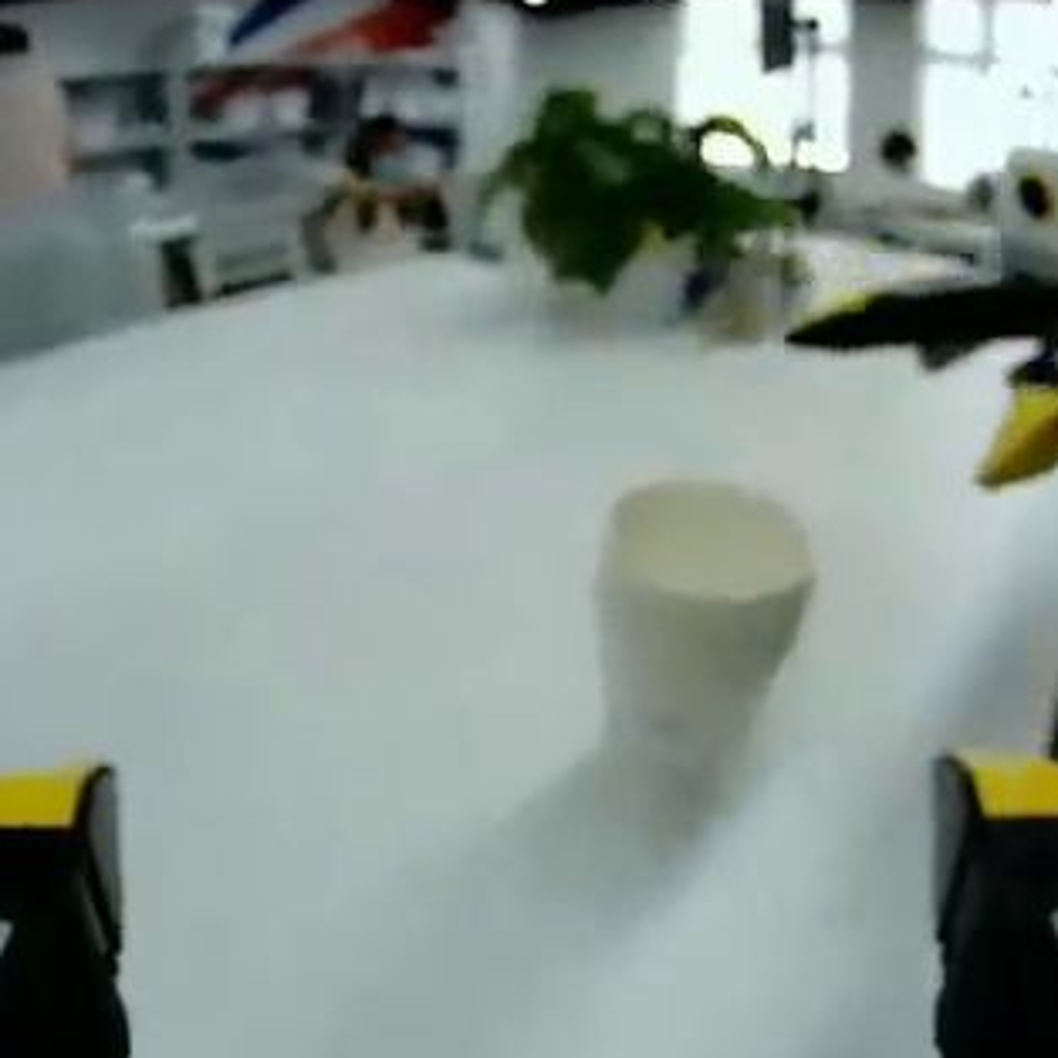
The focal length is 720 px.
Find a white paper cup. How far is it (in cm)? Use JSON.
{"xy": [708, 576], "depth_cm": 20.5}
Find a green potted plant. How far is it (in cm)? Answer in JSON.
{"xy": [610, 187], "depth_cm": 75.1}
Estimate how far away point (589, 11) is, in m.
5.632
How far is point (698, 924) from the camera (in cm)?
20.3
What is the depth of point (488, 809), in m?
0.256
